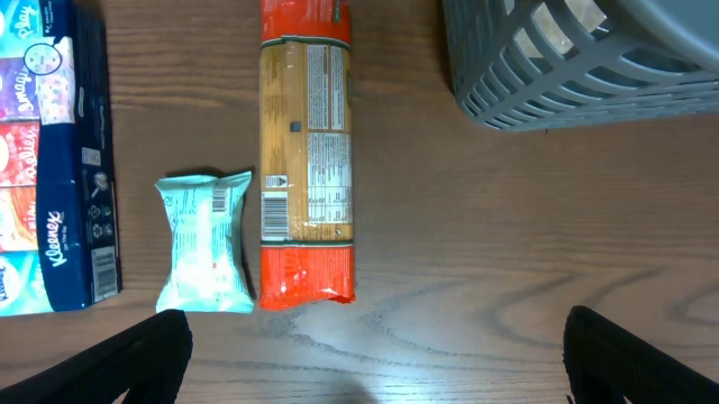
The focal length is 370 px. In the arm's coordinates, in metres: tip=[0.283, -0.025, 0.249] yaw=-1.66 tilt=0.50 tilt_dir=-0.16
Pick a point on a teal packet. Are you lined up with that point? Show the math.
Teal packet: at (206, 286)
Going straight down, the gripper lands at: (350, 249)
Offset right in the image: about -0.127 m
Offset up in the image: about -0.033 m
Image right, in the arm's axes = (cos(yaw), sin(yaw)) = (cos(-1.66), sin(-1.66)) = (-0.089, -0.996)
Image up, in the arm's axes = (-sin(yaw), cos(yaw)) = (0.996, -0.089)
Move = offset right * image right + offset up * image up = -0.127 * (-0.089, -0.996) + (-0.033) * (0.996, -0.089) = (-0.022, 0.129) m
Target = tip + move = (0.283, -0.025) + (-0.022, 0.129) = (0.261, 0.104) m
Distance to move = sqrt((-0.022)^2 + 0.129^2) = 0.131 m
Lined up (within 0.02 m)? 0.131 >= 0.02, so no
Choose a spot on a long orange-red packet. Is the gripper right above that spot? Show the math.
Long orange-red packet: at (306, 82)
Going straight down, the gripper lands at: (350, 249)
Offset right in the image: about -0.040 m
Offset up in the image: about 0.146 m
Image right, in the arm's axes = (cos(yaw), sin(yaw)) = (cos(-1.66), sin(-1.66)) = (-0.089, -0.996)
Image up, in the arm's axes = (-sin(yaw), cos(yaw)) = (0.996, -0.089)
Move = offset right * image right + offset up * image up = -0.040 * (-0.089, -0.996) + 0.146 * (0.996, -0.089) = (0.149, 0.027) m
Target = tip + move = (0.283, -0.025) + (0.149, 0.027) = (0.432, 0.002) m
Distance to move = sqrt(0.149^2 + 0.027^2) = 0.151 m
Lined up (within 0.02 m)? 0.151 >= 0.02, so no
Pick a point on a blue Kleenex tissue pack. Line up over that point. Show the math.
Blue Kleenex tissue pack: at (58, 220)
Going straight down, the gripper lands at: (350, 249)
Offset right in the image: about -0.238 m
Offset up in the image: about 0.024 m
Image right, in the arm's axes = (cos(yaw), sin(yaw)) = (cos(-1.66), sin(-1.66)) = (-0.089, -0.996)
Image up, in the arm's axes = (-sin(yaw), cos(yaw)) = (0.996, -0.089)
Move = offset right * image right + offset up * image up = -0.238 * (-0.089, -0.996) + 0.024 * (0.996, -0.089) = (0.045, 0.235) m
Target = tip + move = (0.283, -0.025) + (0.045, 0.235) = (0.328, 0.210) m
Distance to move = sqrt(0.045^2 + 0.235^2) = 0.239 m
Lined up already (within 0.02 m)? 0.239 >= 0.02, so no
